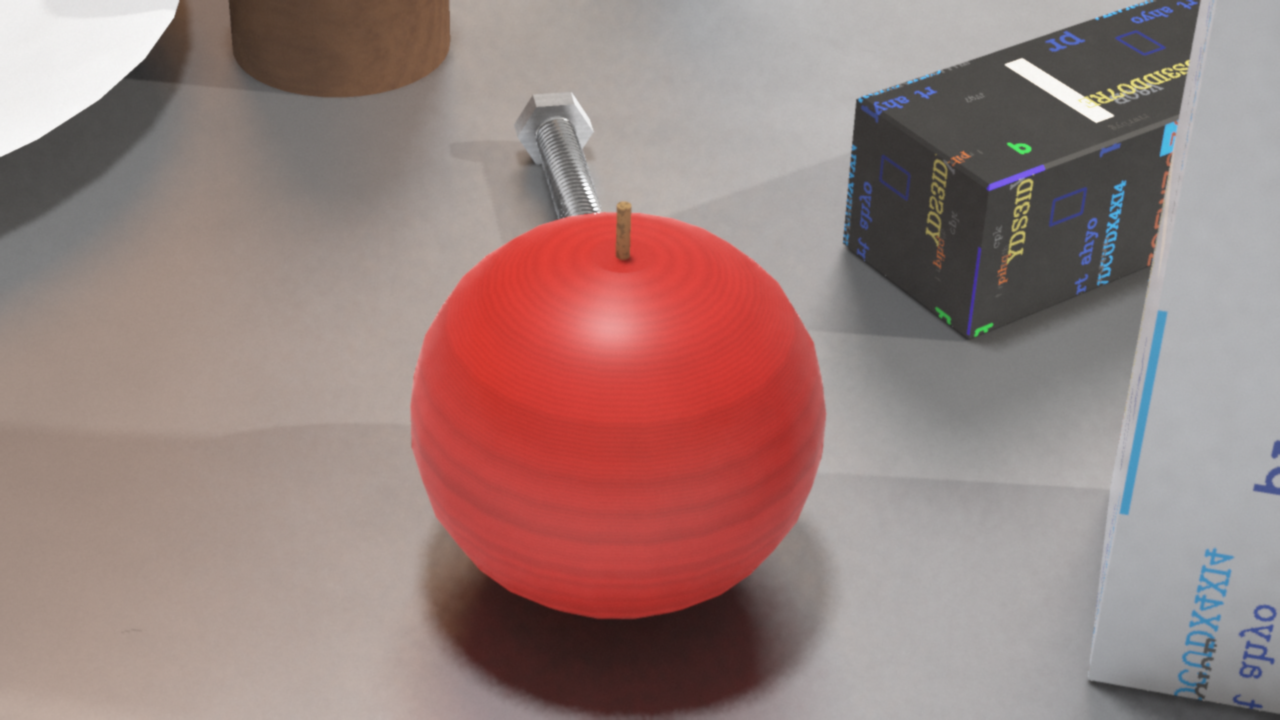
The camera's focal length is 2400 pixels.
> how far away is the bolt at (x=560, y=150) from the camera in this shot
Measure in inches. Just the number.
21
> depth of the point at (x=1138, y=651)
Measure in inches. Just the number.
17
> How far does the camera sit from the point at (x=343, y=311) (inches)? Just the number.
20
> Is it more than 7 in from the camera to the point at (x=1265, y=238)?
Yep
> Is the point at (x=930, y=182) in excess of 10 in from the lens?
Yep
> What is the true 3D distance from the point at (x=1174, y=188) to the bolt at (x=560, y=150) (inches)? Just the number.
7
> does the camera sit more than 20 in from the point at (x=1202, y=244)
Nope
> How far into the scene is the point at (x=1174, y=188), counting from the camera (inches)? Just the number.
15
